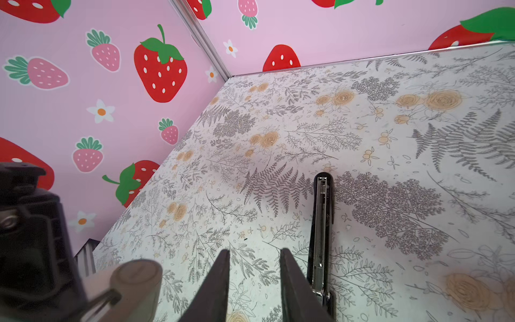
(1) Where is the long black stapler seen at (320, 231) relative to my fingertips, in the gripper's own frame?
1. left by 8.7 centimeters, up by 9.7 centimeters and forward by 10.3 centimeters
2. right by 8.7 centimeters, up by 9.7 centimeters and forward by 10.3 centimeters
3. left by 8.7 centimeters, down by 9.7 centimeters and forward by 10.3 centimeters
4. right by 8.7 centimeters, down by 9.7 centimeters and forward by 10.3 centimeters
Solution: 4.
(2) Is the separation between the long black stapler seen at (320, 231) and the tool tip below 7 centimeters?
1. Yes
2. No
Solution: 2.
